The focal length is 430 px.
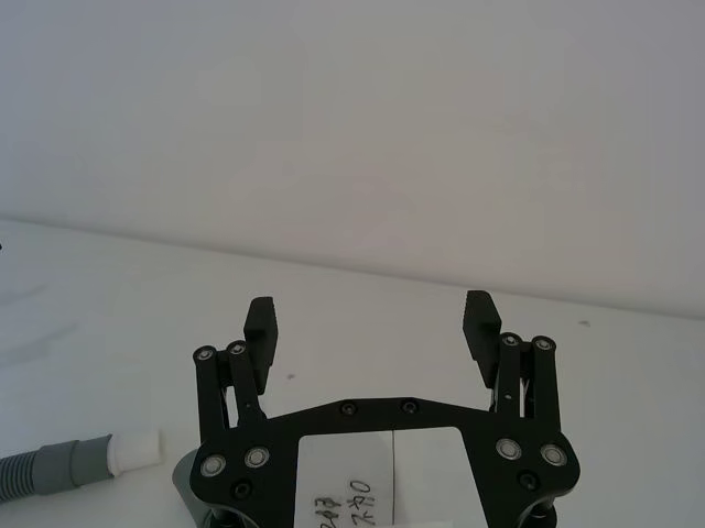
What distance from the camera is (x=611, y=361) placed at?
0.348 m

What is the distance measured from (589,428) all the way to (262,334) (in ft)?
0.827

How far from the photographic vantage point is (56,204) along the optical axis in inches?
19.37

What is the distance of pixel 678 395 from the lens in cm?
32.2

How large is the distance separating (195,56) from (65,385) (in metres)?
0.289

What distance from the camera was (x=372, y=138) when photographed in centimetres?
39.3

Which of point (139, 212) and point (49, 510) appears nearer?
point (49, 510)

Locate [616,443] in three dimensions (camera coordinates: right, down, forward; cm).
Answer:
(17.3, 11.9, 28.3)

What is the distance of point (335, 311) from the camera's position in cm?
37.6

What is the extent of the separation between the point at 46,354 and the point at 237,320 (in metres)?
0.140

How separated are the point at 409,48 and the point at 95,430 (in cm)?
35.5

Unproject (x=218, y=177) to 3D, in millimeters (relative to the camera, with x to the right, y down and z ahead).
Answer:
(-141, -89, 447)

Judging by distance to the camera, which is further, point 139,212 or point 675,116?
point 139,212

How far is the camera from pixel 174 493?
241mm

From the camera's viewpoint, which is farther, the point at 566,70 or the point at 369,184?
the point at 369,184

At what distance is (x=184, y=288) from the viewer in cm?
39.5

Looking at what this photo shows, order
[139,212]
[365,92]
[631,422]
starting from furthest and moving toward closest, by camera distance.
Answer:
1. [139,212]
2. [365,92]
3. [631,422]

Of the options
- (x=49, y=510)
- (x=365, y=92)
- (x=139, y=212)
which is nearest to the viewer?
(x=49, y=510)

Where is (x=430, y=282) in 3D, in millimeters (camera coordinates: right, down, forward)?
(74, 18, 426)

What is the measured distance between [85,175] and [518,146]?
445mm

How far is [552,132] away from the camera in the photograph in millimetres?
360

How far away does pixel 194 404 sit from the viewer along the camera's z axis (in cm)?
29.0

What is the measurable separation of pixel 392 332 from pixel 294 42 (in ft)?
0.841
